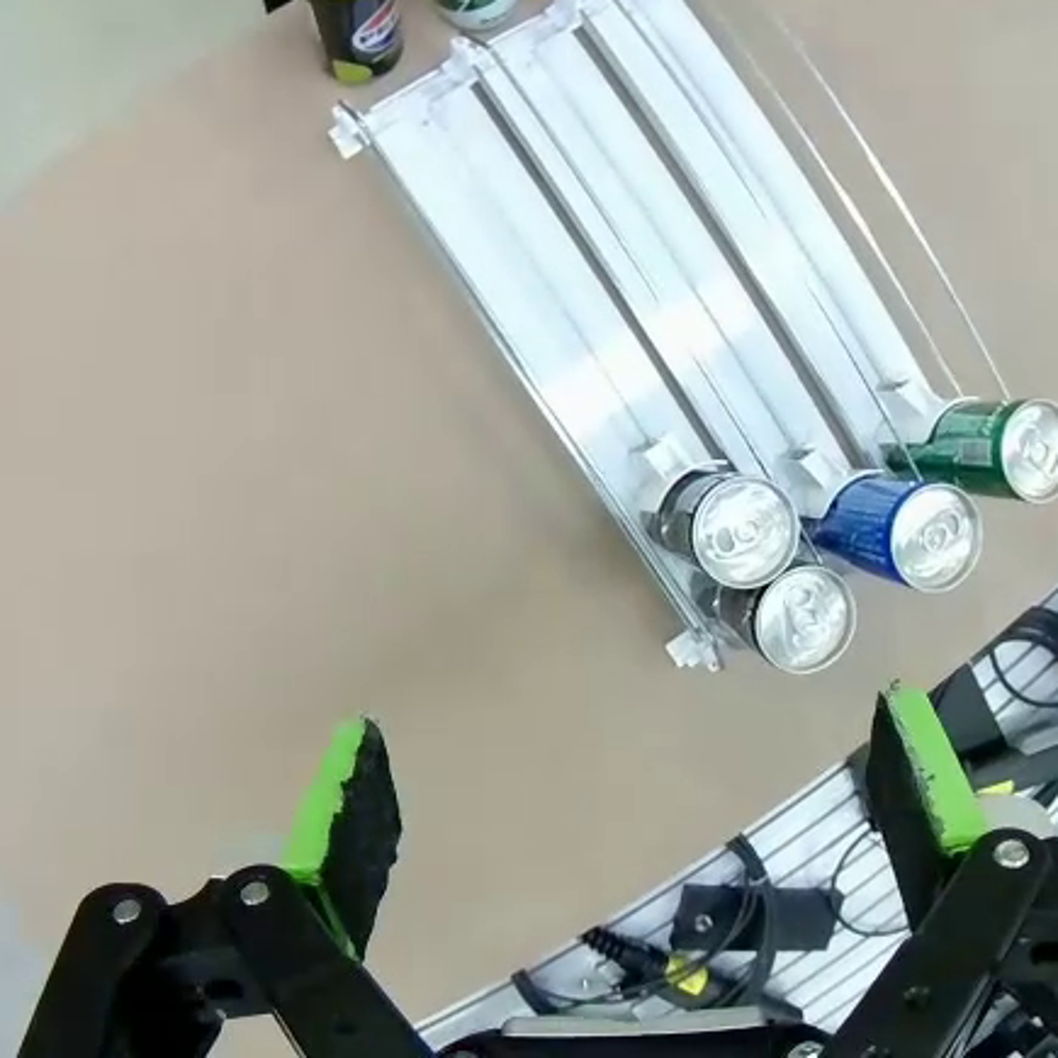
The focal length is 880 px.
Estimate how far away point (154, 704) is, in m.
0.484
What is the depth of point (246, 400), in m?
0.482
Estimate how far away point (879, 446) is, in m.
0.522
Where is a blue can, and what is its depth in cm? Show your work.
Position in the image: (913, 533)
Edges: (880, 574), (911, 482)
Size in the image = √((911 - 880)² + (574 - 482)²) = 97 px
Real size ≈ 4.6 cm
Depth = focal length × real size / size in the image = 880 × 4.6 / 97 = 41.7 cm
